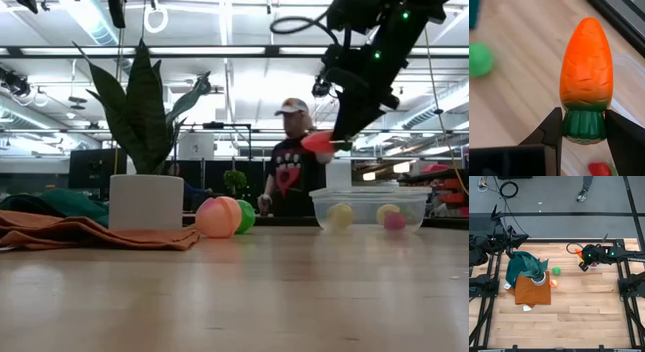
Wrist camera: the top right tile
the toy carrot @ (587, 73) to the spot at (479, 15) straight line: 11.5 inches
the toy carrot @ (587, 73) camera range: 3.9 inches
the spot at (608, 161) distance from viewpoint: 9.5 inches
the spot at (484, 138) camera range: 9.5 inches
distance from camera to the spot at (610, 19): 12.4 inches
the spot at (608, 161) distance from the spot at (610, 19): 10.5 inches
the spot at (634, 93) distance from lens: 10.9 inches
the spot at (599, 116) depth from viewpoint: 3.8 inches
